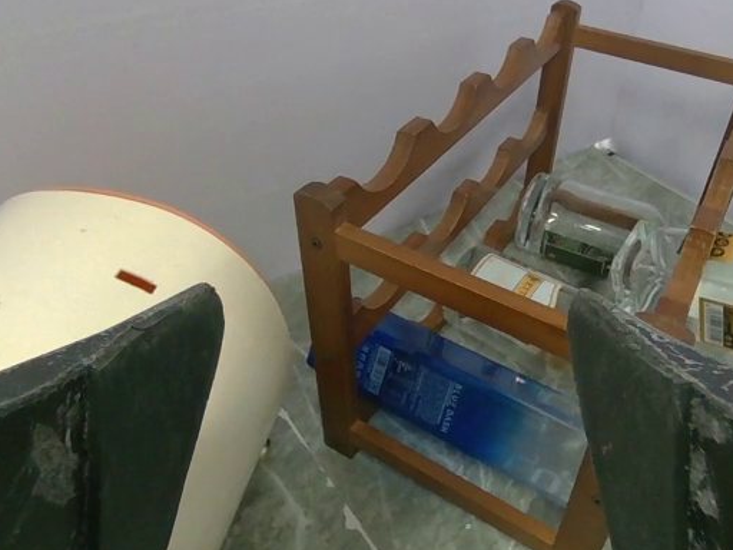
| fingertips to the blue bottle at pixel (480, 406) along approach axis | 4.4 inches |
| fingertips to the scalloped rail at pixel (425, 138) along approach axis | 10.0 inches |
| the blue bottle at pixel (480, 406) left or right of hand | Right |
